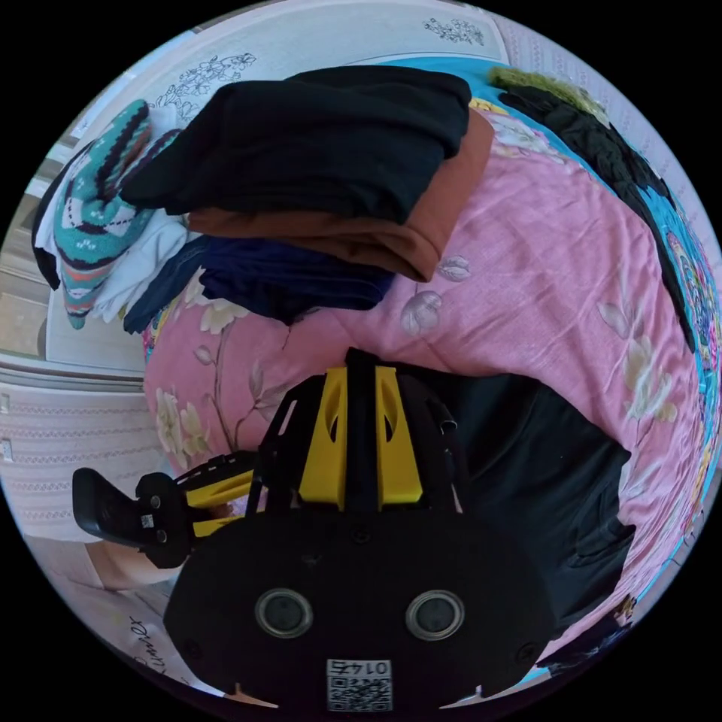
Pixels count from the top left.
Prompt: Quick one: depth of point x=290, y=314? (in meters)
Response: It's roughly 0.21m from the lens.

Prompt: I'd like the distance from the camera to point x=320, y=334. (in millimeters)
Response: Close to 205mm.

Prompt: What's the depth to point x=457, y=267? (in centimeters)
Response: 17cm.

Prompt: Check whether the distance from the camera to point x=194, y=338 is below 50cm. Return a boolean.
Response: true

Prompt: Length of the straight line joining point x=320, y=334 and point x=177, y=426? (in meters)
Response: Roughly 0.29m.

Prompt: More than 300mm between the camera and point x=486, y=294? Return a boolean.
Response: false

